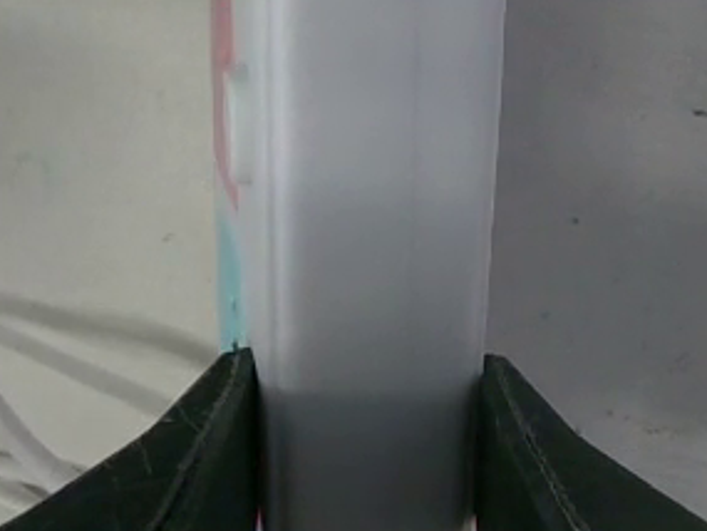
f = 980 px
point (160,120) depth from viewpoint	22.3 cm.
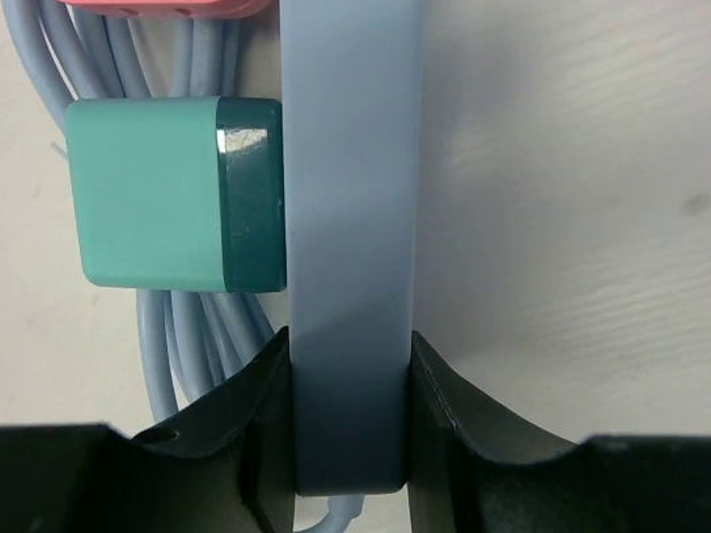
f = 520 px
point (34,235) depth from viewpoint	18.2 cm.
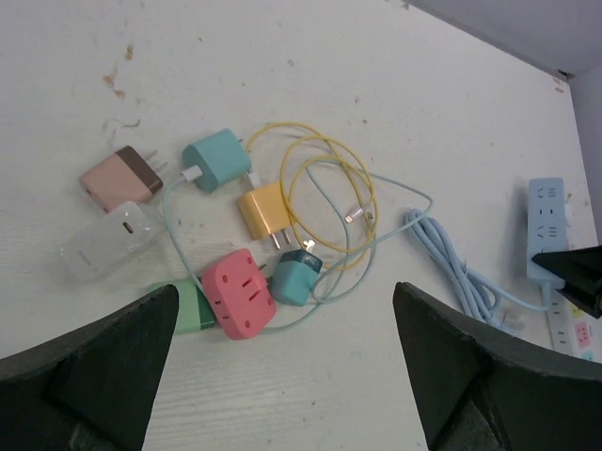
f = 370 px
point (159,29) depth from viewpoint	33.0 cm.
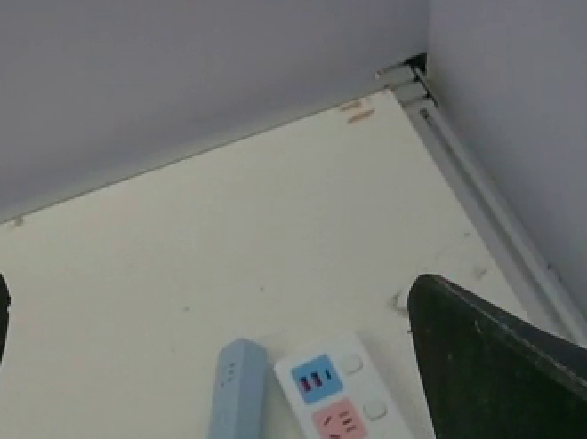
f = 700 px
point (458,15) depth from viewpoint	70.4 cm.
